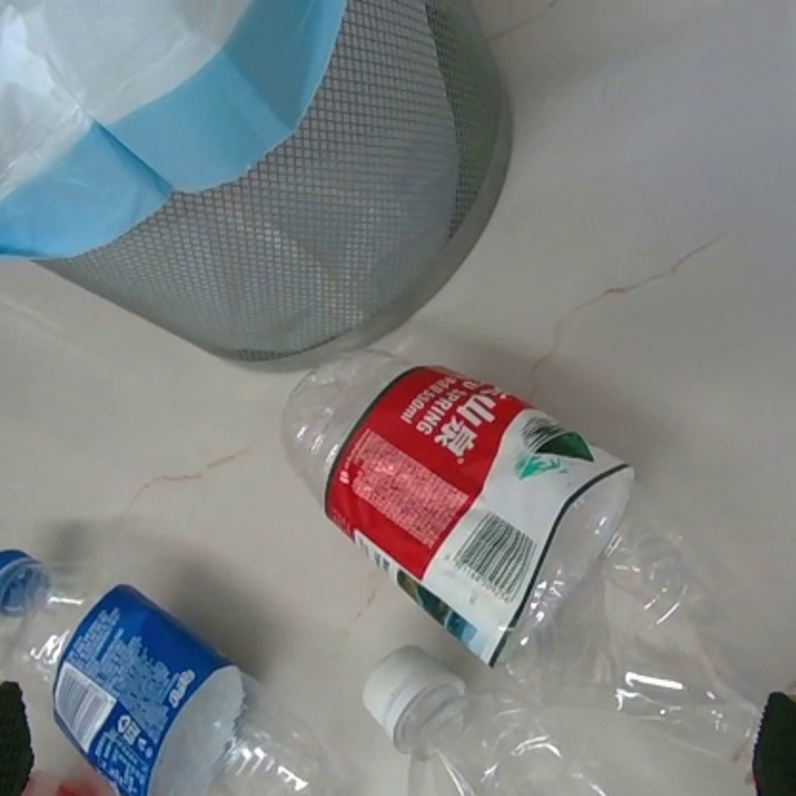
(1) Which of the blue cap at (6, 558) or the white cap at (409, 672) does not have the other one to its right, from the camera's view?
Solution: The white cap.
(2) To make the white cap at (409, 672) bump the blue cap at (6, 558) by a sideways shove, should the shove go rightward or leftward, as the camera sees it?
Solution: Leftward.
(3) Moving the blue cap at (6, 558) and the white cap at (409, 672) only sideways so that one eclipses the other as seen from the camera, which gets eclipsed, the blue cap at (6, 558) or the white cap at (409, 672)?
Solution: The blue cap.
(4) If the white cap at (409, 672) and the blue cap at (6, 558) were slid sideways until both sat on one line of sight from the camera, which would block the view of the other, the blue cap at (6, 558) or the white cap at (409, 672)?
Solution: The white cap.
